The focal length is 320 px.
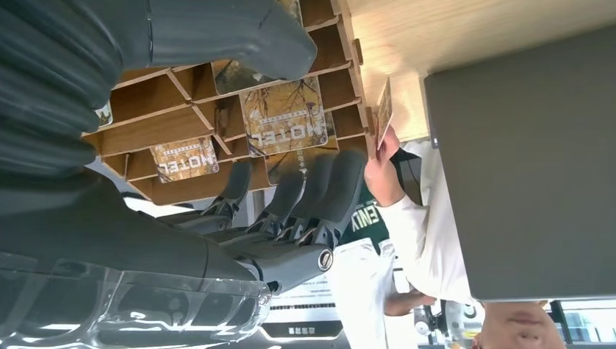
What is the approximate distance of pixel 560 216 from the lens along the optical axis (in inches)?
9.11

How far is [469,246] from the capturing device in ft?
0.805

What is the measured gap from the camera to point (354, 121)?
0.212 m

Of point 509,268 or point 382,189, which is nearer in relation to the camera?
point 509,268

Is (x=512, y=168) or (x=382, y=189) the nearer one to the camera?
(x=512, y=168)

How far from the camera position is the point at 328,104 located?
0.197m

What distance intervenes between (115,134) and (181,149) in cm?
4.9

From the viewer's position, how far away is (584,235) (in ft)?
0.717

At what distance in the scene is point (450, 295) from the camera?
76.5cm

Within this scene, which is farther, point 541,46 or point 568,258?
point 541,46

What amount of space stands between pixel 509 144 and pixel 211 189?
26.2cm

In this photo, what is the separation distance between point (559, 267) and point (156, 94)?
294mm

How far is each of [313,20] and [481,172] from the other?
203 mm

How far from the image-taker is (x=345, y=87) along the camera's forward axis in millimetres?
198

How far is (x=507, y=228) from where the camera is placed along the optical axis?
24.1 cm

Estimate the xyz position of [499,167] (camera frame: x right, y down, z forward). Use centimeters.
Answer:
(16.5, -0.6, 27.2)

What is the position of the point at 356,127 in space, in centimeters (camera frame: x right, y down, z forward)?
(3.2, -3.1, 21.1)
